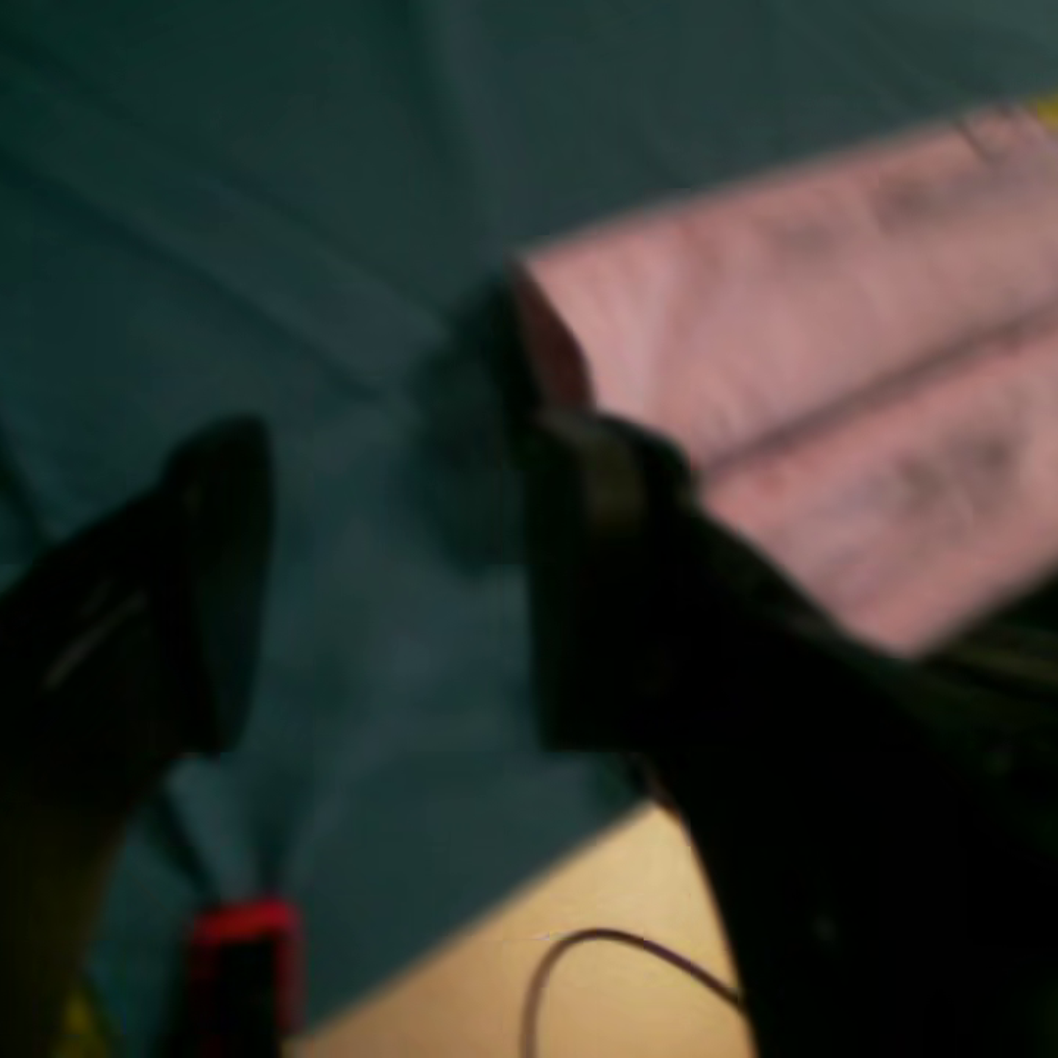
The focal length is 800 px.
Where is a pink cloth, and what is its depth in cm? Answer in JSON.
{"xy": [920, 354], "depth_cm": 30.5}
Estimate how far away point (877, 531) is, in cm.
31.6
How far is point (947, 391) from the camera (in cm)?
31.3
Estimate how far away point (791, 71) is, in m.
0.279
